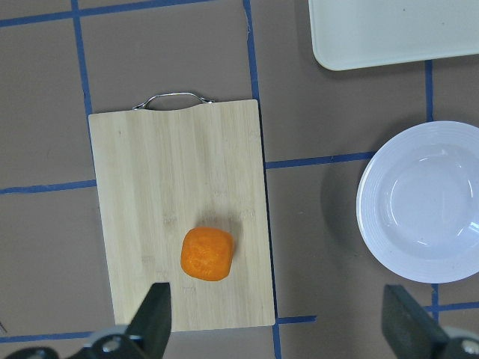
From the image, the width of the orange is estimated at 2.8 inches.
